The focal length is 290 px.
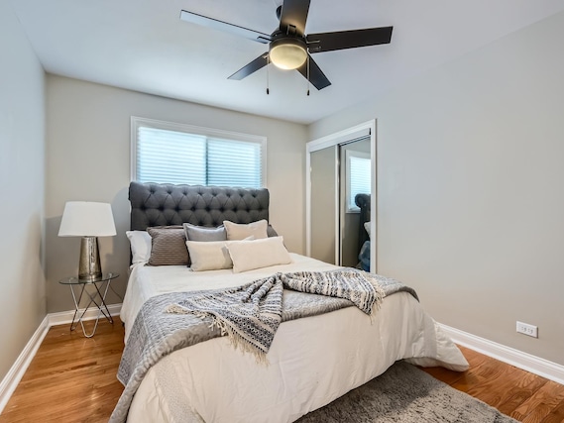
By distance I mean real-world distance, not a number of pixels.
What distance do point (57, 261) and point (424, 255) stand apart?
3.72m

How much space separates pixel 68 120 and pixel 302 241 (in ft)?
10.5

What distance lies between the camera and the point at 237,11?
6.54 ft

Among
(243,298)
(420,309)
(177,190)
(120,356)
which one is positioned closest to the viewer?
(243,298)

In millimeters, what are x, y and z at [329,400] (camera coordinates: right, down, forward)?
(245, 965, 1472)

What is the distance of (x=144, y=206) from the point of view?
316 centimetres

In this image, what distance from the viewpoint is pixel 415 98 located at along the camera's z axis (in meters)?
2.91

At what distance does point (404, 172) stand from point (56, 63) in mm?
3545

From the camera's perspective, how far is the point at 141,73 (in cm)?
295

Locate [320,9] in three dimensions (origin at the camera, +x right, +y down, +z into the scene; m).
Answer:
(0.27, -1.37, 1.96)

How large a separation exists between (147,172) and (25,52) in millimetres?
1448

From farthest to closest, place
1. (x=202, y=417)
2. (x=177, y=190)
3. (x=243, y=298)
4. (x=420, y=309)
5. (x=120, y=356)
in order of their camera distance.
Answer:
1. (x=177, y=190)
2. (x=120, y=356)
3. (x=420, y=309)
4. (x=243, y=298)
5. (x=202, y=417)

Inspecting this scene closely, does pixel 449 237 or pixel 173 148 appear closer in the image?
pixel 449 237

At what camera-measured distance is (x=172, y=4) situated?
1.98 meters

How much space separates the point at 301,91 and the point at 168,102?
1.63 m

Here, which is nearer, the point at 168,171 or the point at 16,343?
the point at 16,343

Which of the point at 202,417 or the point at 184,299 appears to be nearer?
the point at 202,417

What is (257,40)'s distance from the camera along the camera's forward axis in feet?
6.21

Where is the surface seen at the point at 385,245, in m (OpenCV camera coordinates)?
(1.17, 0.38, 3.25)

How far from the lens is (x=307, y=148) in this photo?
4.49 metres

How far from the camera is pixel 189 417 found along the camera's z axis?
43.4 inches

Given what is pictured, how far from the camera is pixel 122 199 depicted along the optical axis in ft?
11.0

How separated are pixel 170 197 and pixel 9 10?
1836mm
